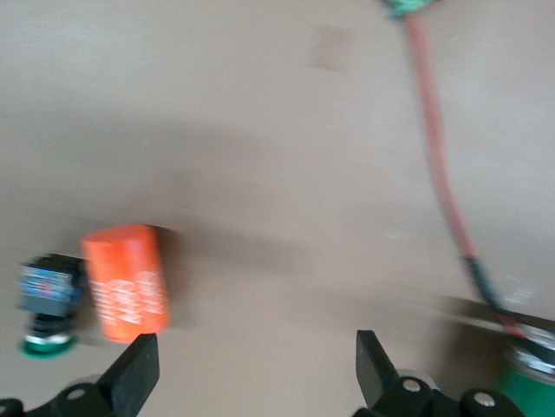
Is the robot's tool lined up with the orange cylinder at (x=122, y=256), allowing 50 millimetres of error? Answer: No.
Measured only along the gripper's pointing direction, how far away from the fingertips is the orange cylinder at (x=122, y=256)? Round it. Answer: 0.08 metres in the pointing direction.
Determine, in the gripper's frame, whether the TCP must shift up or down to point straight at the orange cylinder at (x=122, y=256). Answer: The gripper should go up.
